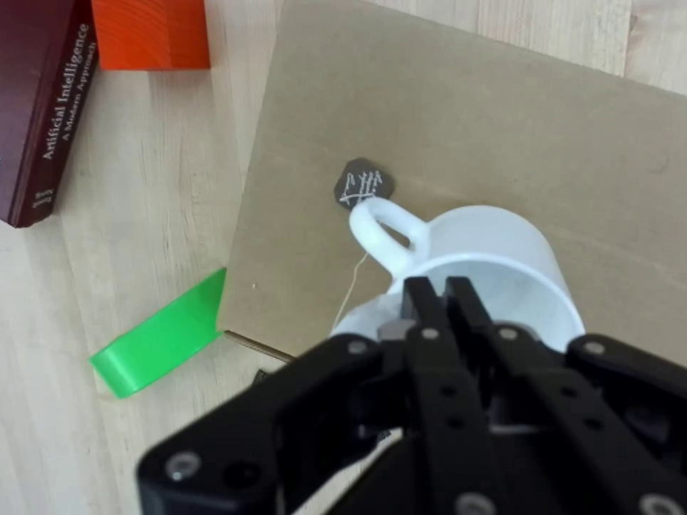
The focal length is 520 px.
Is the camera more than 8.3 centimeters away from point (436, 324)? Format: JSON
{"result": true}
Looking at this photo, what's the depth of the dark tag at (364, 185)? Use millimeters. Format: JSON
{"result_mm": 278}
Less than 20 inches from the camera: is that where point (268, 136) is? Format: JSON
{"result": true}
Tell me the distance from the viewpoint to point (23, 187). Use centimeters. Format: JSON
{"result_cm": 39.8}
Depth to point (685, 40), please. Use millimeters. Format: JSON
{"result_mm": 298}
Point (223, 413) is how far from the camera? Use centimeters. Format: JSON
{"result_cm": 9.7}
